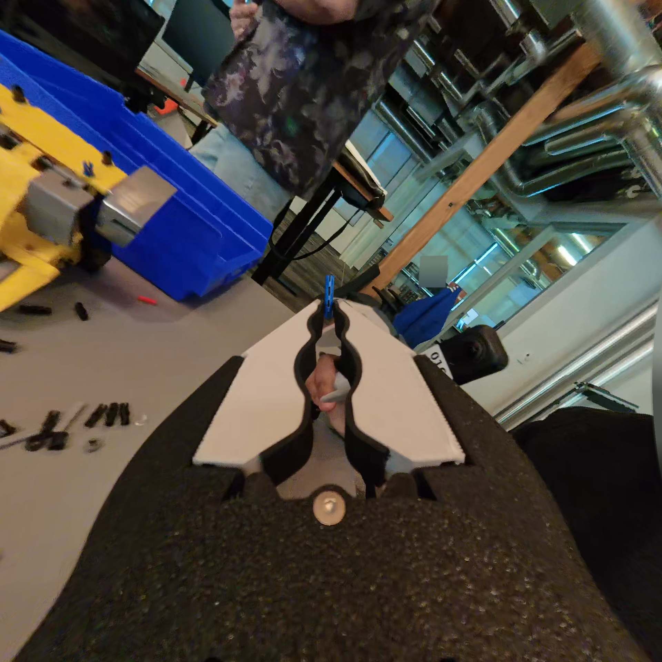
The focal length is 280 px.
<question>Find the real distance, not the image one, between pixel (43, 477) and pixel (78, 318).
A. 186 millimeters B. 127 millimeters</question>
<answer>B.</answer>
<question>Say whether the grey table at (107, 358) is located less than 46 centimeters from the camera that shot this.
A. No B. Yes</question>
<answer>B.</answer>
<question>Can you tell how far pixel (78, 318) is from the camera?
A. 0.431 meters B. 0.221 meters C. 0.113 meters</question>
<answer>B.</answer>
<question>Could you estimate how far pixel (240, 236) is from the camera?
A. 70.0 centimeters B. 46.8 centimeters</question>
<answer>B.</answer>
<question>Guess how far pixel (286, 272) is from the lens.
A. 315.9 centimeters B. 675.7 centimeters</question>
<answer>A.</answer>
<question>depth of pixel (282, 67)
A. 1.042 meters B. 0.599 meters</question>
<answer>B.</answer>
